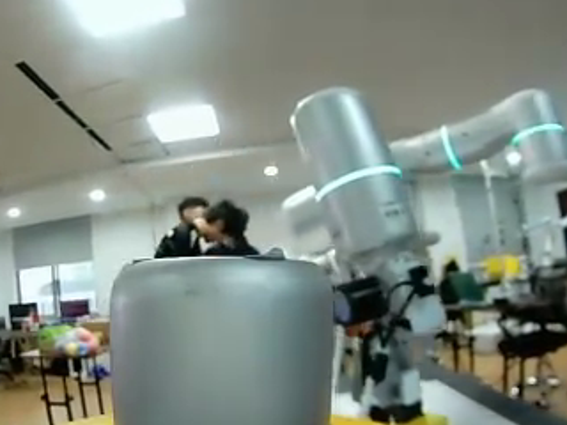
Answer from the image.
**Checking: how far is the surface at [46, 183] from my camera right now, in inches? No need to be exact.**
Looks like 151 inches.

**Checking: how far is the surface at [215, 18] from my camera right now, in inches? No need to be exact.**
Looks like 84 inches.

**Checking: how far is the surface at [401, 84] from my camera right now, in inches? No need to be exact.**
Looks like 128 inches.

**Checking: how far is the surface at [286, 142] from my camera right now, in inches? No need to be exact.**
Looks like 167 inches.

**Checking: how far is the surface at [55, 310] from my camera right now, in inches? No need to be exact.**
Looks like 175 inches.

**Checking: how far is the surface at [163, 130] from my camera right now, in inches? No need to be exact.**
Looks like 135 inches.

